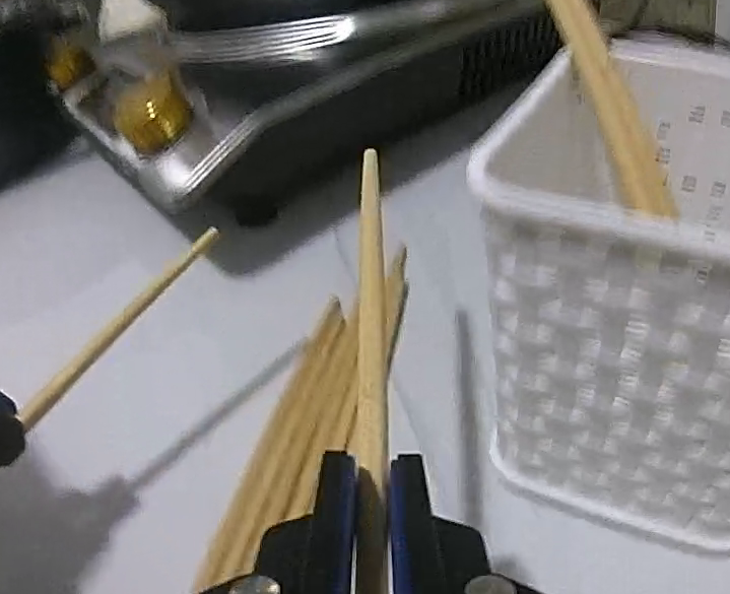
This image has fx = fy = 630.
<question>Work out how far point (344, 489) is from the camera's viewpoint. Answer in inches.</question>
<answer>4.3 in</answer>
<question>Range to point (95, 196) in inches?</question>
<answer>17.1 in</answer>
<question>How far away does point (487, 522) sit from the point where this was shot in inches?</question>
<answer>7.6 in</answer>
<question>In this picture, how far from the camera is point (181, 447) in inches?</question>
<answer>9.5 in</answer>
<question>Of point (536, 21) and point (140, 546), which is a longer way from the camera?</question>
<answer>point (536, 21)</answer>
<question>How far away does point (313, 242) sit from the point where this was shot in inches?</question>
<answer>13.0 in</answer>
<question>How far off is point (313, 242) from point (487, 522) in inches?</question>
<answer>7.3 in</answer>
